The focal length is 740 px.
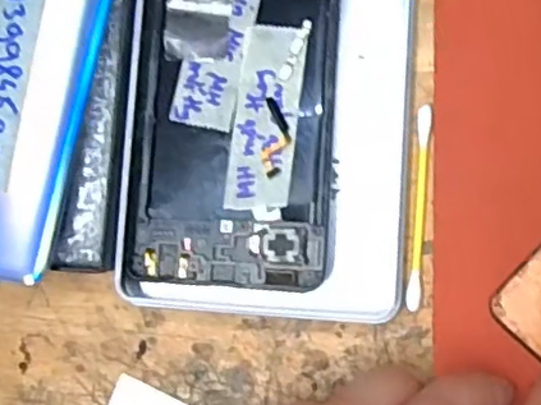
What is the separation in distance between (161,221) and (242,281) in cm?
3.8

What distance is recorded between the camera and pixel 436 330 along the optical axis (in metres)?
0.26

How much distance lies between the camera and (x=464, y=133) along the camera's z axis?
0.26 meters

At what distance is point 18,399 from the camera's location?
28.3cm

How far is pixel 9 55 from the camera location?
10.25 inches

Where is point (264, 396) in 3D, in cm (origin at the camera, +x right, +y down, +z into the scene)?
(-0.2, 6.9, 26.9)

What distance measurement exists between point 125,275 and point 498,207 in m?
0.13

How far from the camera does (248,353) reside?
272 millimetres

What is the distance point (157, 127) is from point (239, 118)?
0.03m

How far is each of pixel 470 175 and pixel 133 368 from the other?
0.461 ft

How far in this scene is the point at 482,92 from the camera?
0.839 feet

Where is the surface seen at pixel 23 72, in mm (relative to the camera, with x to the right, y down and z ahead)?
(-87, -46, 261)

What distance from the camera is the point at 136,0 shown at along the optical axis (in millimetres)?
271

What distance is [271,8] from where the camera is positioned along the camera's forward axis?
0.27 m

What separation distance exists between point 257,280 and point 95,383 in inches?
2.94

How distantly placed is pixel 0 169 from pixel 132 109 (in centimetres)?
5.0

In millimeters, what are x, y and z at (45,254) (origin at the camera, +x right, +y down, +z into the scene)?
(-78, 18, 262)

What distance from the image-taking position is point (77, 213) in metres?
0.27
